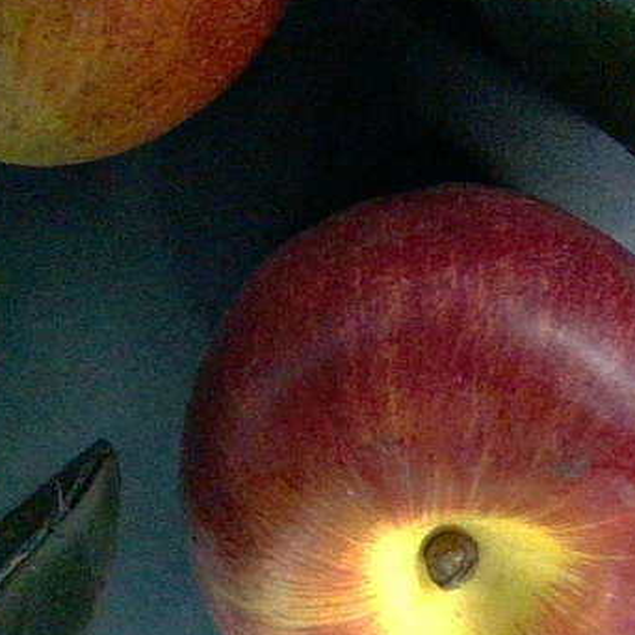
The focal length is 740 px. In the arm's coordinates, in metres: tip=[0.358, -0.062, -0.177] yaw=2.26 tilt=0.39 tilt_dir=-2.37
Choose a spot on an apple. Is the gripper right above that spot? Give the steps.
Apple: pixel (465, 455)
Going straight down, the gripper lands at: (420, 473)
Gap right in the image ≈ 0.003 m
Gap up in the image ≈ 0.010 m
Image right, in the arm's axes = (cos(yaw), sin(yaw)) = (cos(2.26), sin(2.26)) = (-0.636, 0.772)
Image up, in the arm's axes = (-sin(yaw), cos(yaw)) = (-0.772, -0.636)
Move = gap right * image right + gap up * image up = 0.003 * (-0.636, 0.772) + 0.010 * (-0.772, -0.636) = (-0.010, -0.004) m
Goal = tip + move = (0.358, -0.062) + (-0.010, -0.004) = (0.348, -0.066) m
Distance to move = sqrt((-0.010)^2 + (-0.004)^2) = 0.011 m
Lined up (within 0.02 m)? 0.011 < 0.02, so yes
